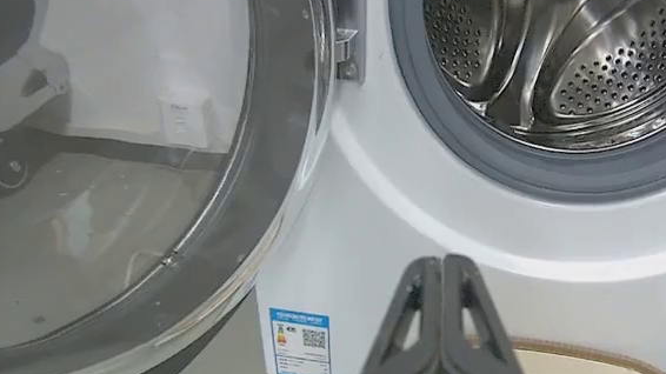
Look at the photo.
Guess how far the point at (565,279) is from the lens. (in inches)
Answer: 21.0 inches
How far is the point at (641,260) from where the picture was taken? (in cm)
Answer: 51.0 centimeters
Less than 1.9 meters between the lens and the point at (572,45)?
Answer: Yes
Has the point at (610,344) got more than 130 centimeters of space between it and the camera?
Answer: No
